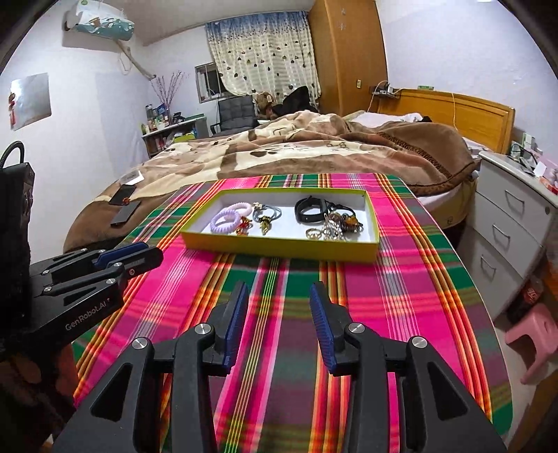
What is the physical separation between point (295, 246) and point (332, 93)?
86.71 inches

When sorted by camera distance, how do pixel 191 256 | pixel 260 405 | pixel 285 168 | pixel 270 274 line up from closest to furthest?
pixel 260 405 < pixel 270 274 < pixel 191 256 < pixel 285 168

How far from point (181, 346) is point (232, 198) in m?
0.374

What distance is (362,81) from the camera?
156.5 cm

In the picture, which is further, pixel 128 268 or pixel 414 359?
pixel 128 268

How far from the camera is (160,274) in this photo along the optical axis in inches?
10.79

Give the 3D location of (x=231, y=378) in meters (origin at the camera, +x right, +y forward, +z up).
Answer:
(-0.040, 0.153, -0.126)

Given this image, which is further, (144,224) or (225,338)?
(144,224)

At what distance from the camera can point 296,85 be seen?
2229 millimetres

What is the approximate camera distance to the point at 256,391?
0.141 m

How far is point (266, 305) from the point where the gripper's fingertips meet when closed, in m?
0.099

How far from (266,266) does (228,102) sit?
263.7cm

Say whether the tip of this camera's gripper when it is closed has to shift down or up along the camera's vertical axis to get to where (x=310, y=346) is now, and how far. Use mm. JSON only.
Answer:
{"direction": "down", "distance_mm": 65}

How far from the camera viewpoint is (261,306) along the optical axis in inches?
8.64

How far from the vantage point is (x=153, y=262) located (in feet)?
0.538

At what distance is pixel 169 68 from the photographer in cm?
192.7

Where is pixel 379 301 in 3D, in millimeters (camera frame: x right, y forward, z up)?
(108, 202, -72)

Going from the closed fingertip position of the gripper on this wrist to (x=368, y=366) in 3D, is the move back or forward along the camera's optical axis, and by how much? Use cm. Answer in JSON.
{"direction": "back", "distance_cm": 7.3}

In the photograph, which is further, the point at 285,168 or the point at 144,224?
the point at 285,168

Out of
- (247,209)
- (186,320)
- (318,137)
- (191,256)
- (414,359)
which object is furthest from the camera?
(318,137)

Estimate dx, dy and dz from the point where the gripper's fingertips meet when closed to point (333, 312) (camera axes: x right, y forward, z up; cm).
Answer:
(2.4, -4.0, 0.1)

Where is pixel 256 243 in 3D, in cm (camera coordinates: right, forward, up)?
(-2.7, 27.3, -1.2)

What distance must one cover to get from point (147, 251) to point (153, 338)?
0.352 feet

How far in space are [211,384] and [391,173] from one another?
0.728 meters

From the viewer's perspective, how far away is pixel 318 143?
1023 millimetres

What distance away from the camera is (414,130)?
0.752 m

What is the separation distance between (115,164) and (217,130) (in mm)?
1303
